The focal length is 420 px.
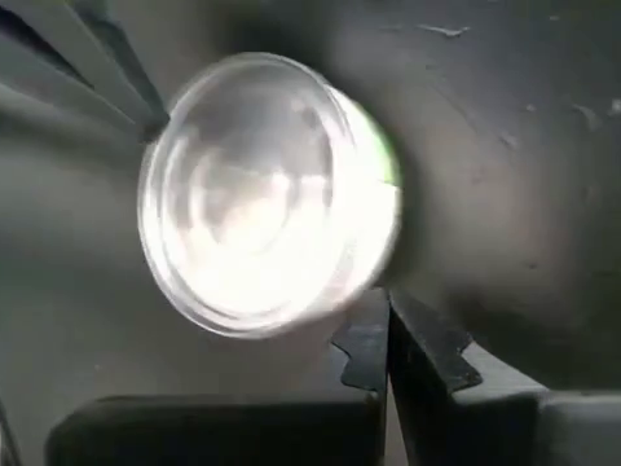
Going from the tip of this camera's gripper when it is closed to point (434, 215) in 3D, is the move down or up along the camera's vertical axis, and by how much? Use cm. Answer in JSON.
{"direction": "up", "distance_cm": 2.5}

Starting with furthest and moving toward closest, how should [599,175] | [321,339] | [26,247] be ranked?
[26,247], [321,339], [599,175]

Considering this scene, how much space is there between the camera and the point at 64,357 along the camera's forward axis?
243 millimetres

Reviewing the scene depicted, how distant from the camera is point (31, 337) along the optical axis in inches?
10.32

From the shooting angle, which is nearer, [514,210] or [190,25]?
[514,210]

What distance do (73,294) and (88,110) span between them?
0.507 ft

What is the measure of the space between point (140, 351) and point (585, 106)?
205mm

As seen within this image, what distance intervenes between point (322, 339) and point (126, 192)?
0.129 m

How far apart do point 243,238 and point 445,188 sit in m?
0.065

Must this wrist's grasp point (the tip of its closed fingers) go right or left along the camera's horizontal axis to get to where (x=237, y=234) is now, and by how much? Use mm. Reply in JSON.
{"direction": "left", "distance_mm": 44}

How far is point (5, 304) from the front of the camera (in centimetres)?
28.0

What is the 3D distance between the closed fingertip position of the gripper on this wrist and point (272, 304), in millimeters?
37

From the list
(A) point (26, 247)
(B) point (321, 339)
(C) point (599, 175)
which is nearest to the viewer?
(C) point (599, 175)

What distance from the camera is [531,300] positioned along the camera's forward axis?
11.5 centimetres

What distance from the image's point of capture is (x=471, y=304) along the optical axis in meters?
0.124

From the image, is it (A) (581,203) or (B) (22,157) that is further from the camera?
(B) (22,157)

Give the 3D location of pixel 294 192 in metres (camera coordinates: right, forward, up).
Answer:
(-0.004, 0.123, 0.012)

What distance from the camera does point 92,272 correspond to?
231mm

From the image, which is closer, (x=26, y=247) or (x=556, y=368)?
(x=556, y=368)

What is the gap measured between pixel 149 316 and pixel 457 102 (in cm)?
16.4

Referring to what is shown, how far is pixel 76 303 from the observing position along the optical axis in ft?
0.780

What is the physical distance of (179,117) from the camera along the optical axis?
141mm

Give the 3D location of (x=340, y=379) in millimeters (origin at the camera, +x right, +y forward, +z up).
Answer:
(5, 61, -21)

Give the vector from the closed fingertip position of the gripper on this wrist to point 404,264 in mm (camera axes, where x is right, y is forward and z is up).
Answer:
(10, 29, 9)

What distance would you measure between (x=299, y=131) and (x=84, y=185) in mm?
164

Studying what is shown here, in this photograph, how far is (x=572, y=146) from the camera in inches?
4.34

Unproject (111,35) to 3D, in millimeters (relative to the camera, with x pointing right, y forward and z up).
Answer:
(-56, 126, 56)
